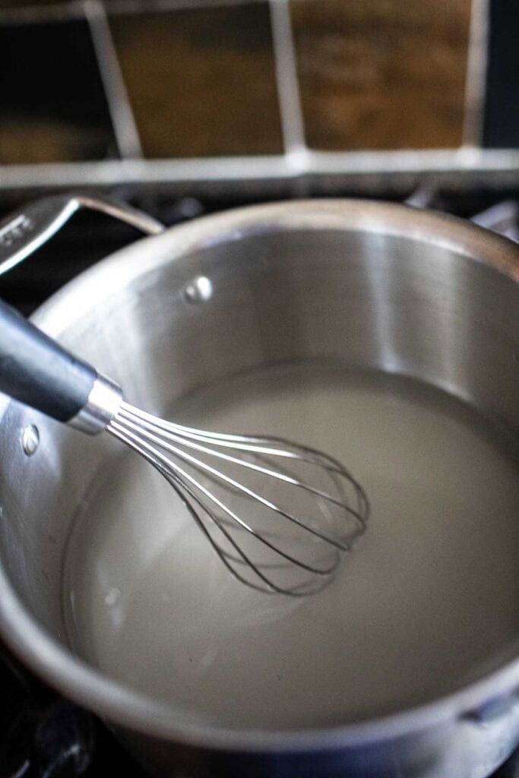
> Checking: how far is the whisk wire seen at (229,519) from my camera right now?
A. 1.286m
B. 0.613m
B
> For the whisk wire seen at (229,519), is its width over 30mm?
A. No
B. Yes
B
